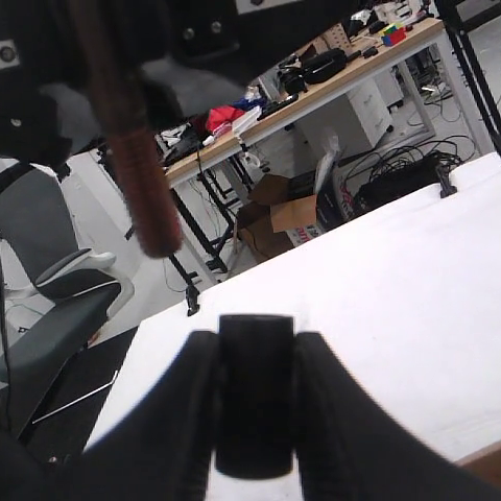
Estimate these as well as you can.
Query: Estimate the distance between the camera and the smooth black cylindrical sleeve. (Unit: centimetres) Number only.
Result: 10.8
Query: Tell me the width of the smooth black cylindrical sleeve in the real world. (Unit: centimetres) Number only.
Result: 1.5
